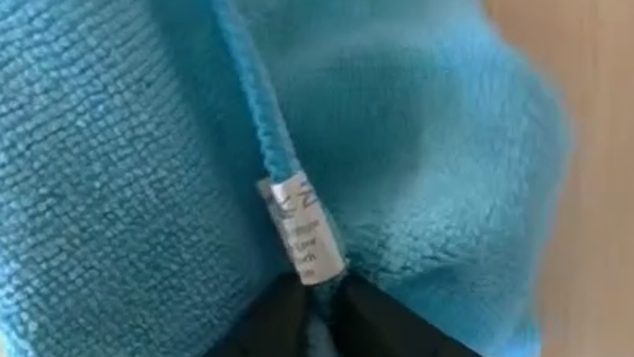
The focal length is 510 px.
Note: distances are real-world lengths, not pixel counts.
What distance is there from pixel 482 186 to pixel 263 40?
5.9 cm

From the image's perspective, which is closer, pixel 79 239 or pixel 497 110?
pixel 79 239

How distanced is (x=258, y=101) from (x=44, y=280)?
52mm

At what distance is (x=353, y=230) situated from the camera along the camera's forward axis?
0.106 m

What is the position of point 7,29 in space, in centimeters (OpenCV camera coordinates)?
(-5.7, -2.8, 9.2)

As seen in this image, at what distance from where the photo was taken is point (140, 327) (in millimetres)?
94

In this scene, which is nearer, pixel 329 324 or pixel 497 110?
pixel 329 324

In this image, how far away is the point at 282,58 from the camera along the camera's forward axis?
120 millimetres

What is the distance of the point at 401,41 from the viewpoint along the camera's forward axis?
0.399 feet

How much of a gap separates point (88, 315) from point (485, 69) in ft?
0.327

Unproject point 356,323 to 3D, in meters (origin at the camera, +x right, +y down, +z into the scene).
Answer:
(0.007, 0.025, 0.088)

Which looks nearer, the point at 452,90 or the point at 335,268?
the point at 335,268

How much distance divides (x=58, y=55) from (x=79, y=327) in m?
0.051

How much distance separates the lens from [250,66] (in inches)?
4.02

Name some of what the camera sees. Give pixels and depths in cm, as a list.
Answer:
- white label [307,228]: 9.7 cm

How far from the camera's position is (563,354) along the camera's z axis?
0.140 m

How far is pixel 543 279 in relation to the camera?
0.143m

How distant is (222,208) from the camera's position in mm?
100
